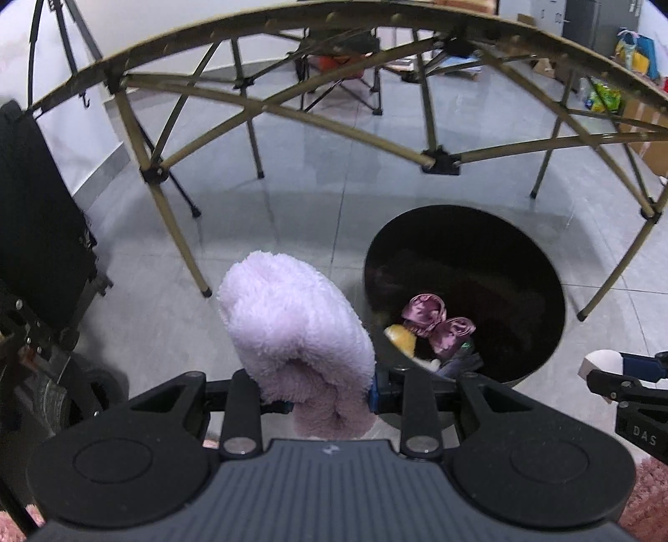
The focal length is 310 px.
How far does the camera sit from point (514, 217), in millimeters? 722 mm
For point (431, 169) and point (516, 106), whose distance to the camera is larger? point (516, 106)
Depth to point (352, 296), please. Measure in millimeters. 599 mm
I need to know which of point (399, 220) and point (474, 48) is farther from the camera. point (399, 220)
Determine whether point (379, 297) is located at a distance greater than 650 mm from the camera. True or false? false
